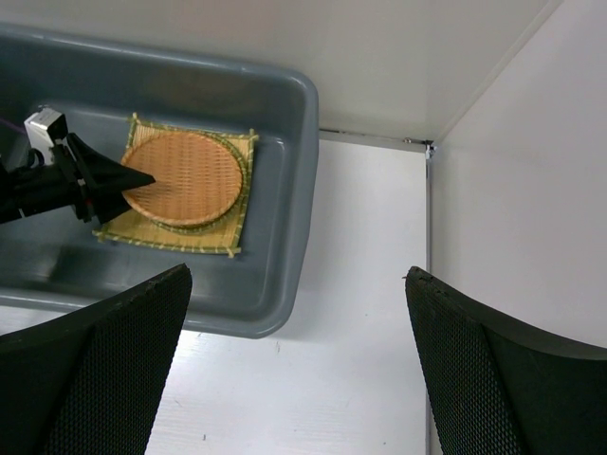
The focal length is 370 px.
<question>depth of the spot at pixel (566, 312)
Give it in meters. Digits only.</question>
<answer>0.347</answer>
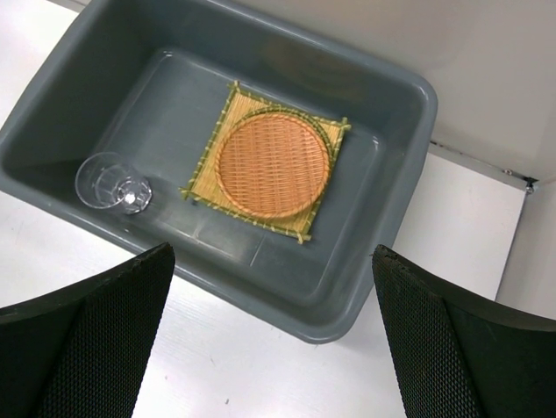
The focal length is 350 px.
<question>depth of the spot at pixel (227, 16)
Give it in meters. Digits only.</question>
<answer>0.489</answer>
